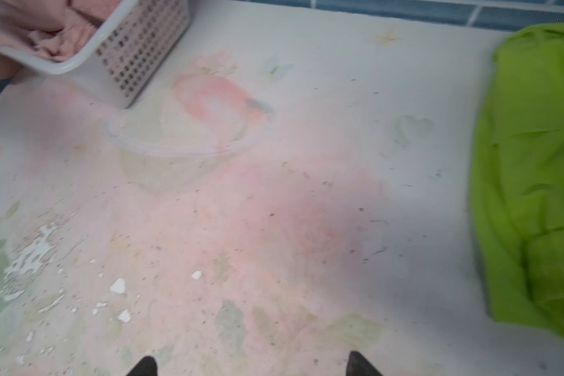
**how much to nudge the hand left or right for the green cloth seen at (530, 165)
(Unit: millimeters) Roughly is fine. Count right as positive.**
+252

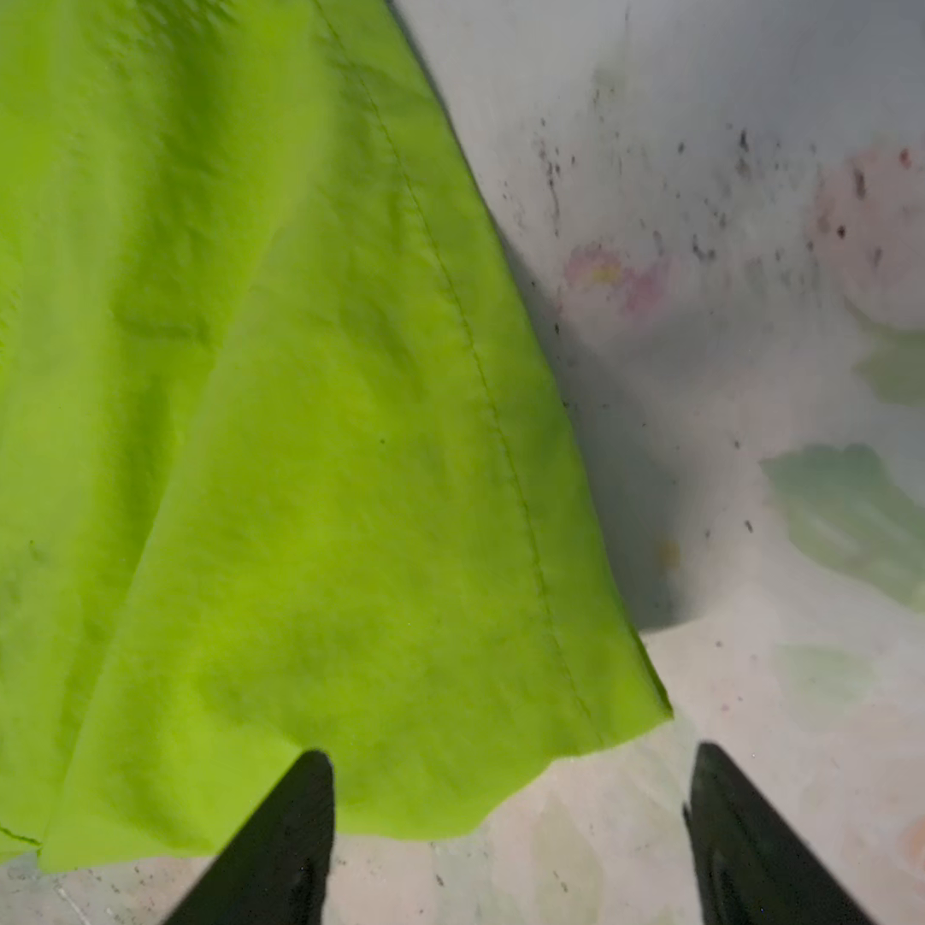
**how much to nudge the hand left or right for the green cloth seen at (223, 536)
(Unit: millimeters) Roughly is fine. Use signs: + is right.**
-76

